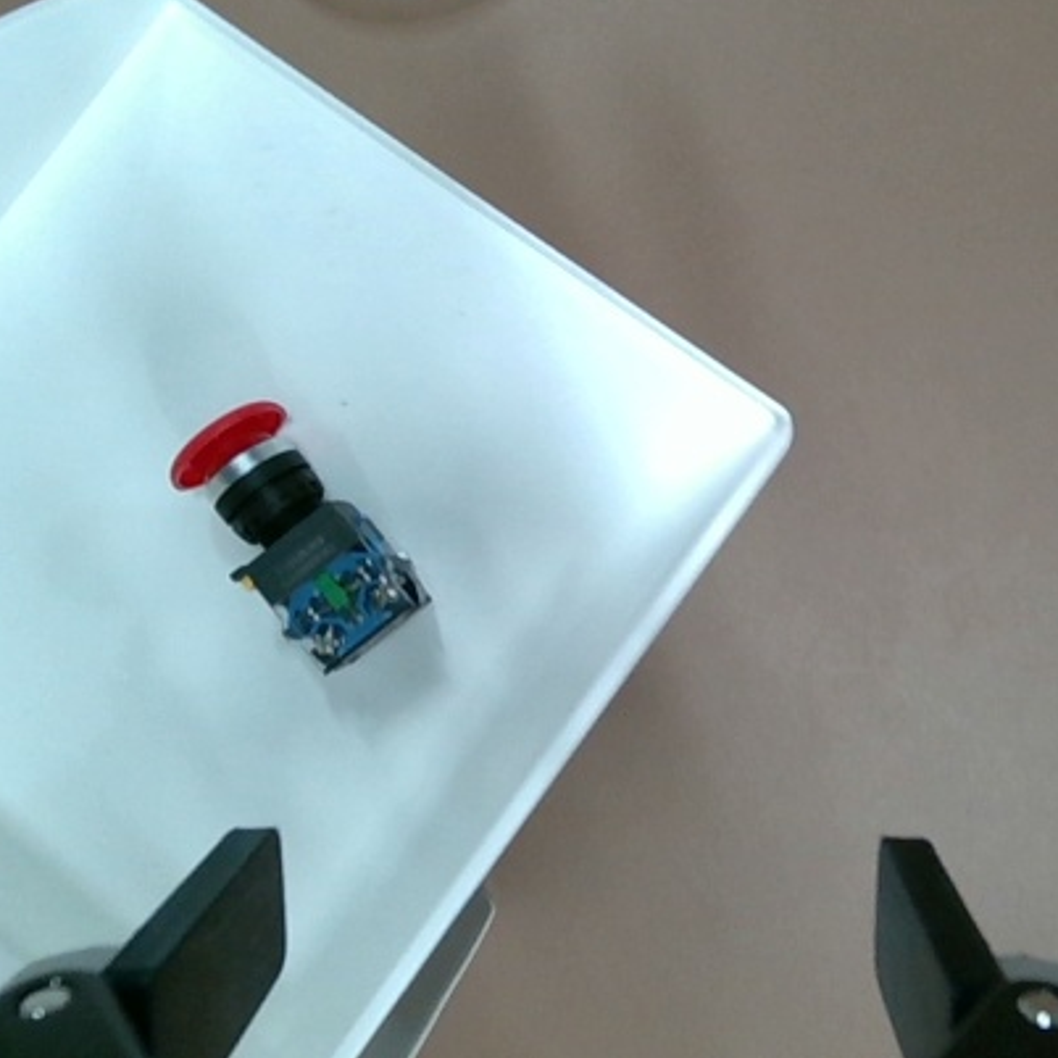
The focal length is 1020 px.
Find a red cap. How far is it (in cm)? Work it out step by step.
Pixel: (256, 422)
Edge pixels: (172, 478), (278, 404)
Span in the image = sqrt((278 - 172)^2 + (478 - 404)^2) = 129 px
True span: about 3.7 cm
Distance = focal length * true span / span in the image = 1020 * 3.7 / 129 = 29.3 cm
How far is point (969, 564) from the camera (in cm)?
44.6
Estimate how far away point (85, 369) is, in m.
0.333
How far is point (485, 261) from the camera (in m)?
0.338
